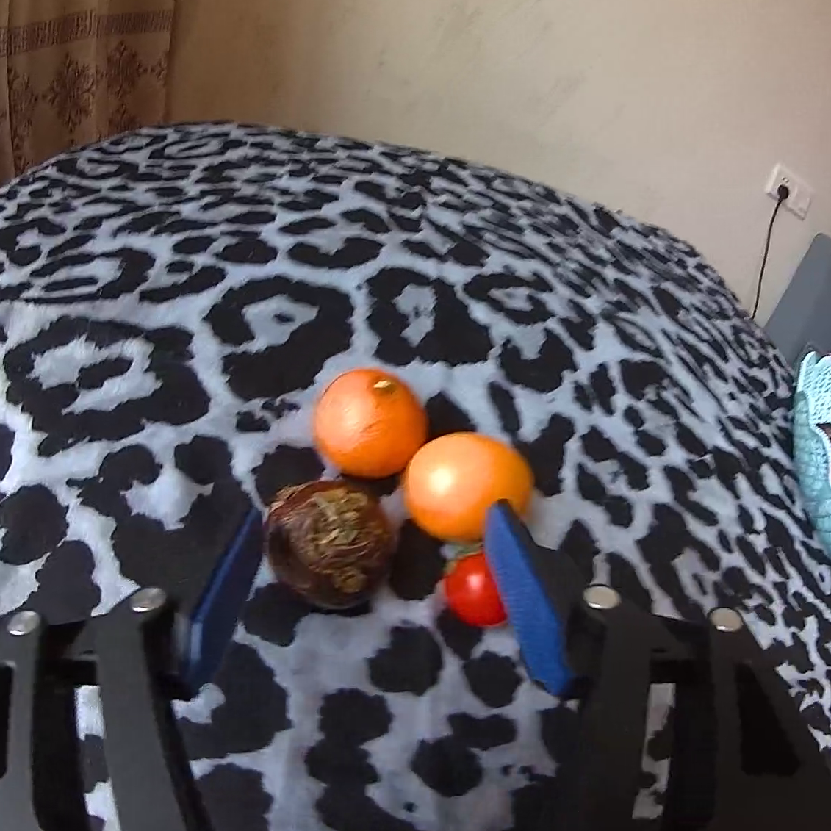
From this photo, how wide is the dark wrinkled fruit? 4.2 cm
